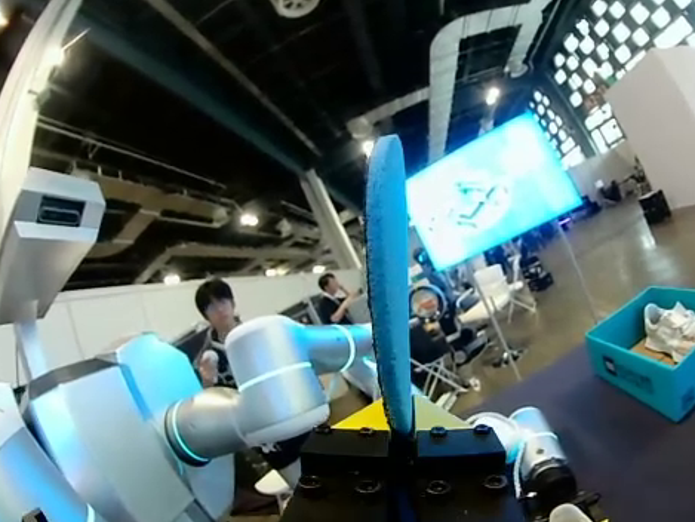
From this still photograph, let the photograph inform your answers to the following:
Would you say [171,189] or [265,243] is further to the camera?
[265,243]

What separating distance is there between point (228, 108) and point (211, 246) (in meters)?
2.828

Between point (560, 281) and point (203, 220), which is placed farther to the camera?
point (203, 220)

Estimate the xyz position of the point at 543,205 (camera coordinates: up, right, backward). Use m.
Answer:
(0.338, 1.091, -1.503)

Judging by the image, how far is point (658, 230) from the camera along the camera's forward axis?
118.17 inches

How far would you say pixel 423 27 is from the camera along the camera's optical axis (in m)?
4.038

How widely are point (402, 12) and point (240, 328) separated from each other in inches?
205.60

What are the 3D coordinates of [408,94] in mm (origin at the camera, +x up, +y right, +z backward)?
(3314, 1060, -5469)

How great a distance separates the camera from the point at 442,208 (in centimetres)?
187.1

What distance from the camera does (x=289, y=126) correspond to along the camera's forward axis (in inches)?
213.76

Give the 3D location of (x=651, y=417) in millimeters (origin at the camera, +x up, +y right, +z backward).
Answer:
(-324, 615, -349)

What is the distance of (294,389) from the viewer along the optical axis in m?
0.415

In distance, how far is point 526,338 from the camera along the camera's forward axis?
2.971m

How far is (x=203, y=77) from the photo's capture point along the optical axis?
373.5 centimetres

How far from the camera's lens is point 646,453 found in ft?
0.938

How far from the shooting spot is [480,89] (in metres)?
5.695

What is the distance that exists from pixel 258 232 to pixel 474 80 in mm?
5721

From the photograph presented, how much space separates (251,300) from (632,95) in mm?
7472

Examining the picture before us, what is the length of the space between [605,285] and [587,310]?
0.564 m

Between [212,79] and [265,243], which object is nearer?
[212,79]

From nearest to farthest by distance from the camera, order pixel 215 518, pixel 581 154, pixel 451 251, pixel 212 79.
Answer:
pixel 215 518 → pixel 451 251 → pixel 212 79 → pixel 581 154

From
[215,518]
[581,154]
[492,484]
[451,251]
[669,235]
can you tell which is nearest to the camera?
[492,484]

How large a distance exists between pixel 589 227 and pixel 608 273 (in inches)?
111.16
